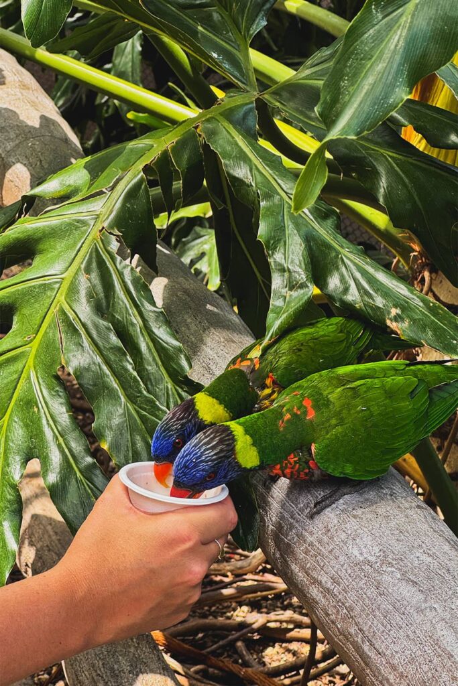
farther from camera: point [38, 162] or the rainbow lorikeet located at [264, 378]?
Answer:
Point [38, 162].
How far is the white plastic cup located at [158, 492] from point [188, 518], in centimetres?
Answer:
Roughly 6.5 centimeters.
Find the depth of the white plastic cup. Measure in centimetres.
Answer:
Roughly 71.1 centimeters.
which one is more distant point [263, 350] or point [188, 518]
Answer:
Point [263, 350].
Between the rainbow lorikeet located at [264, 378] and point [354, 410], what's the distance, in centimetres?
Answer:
Roughly 8.9 centimeters.
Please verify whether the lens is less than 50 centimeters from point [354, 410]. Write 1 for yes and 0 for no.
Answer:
0
